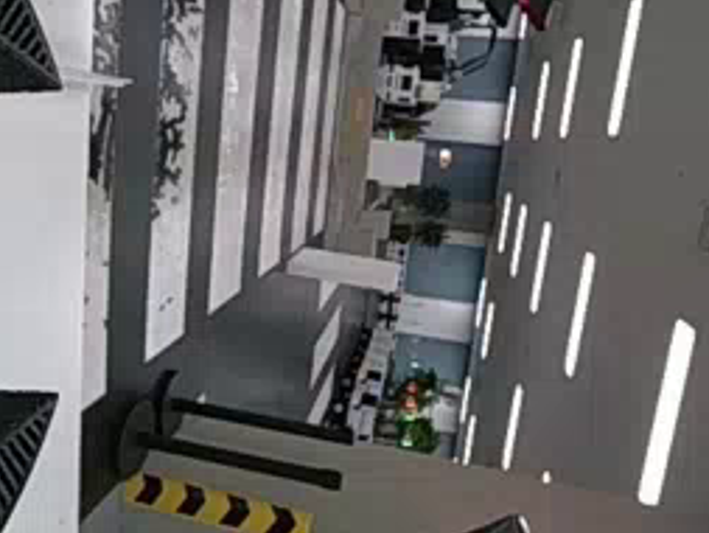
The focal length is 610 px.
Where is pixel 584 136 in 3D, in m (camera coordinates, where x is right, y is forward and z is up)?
(2.578, 7.250, 1.495)

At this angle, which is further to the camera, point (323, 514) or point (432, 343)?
point (432, 343)

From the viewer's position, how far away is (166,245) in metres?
2.550

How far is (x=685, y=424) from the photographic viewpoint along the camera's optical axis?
12.524 ft

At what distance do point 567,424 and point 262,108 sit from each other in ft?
14.530

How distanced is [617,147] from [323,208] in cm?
281.6

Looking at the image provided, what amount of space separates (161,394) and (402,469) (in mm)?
1173

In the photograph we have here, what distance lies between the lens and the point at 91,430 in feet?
6.958

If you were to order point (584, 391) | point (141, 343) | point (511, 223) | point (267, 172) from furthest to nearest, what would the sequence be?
point (511, 223)
point (584, 391)
point (267, 172)
point (141, 343)

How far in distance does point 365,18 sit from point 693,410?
499.3cm

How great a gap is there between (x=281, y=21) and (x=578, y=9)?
600.2 cm

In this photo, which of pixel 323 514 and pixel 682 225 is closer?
pixel 323 514

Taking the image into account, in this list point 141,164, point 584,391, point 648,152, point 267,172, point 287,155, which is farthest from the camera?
point 584,391

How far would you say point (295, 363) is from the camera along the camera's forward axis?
591.5cm

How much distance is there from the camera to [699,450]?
3.608m

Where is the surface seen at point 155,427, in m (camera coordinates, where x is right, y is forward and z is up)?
(-0.906, 2.696, -0.735)

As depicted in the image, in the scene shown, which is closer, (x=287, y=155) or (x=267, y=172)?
(x=267, y=172)

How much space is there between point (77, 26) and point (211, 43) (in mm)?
2389

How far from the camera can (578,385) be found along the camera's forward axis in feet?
19.955

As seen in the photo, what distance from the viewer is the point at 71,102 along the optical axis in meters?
0.527

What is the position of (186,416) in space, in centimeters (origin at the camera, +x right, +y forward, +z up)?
(-86.7, 306.5, -77.1)

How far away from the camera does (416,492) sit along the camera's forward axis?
275.1 cm

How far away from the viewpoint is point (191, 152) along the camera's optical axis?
2.680 m
